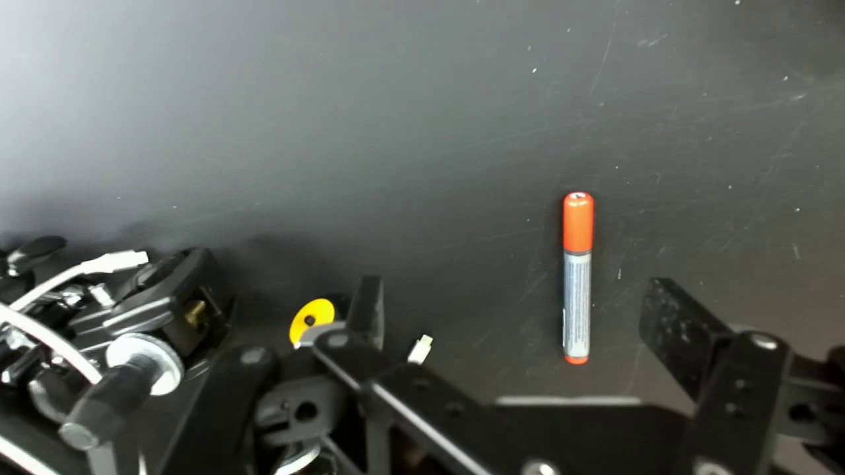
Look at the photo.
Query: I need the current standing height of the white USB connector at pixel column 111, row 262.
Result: The white USB connector at pixel column 111, row 262 stands 1.2 inches high.
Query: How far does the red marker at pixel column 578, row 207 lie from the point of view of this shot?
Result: The distance from the camera to the red marker at pixel column 578, row 207 is 12.2 inches.
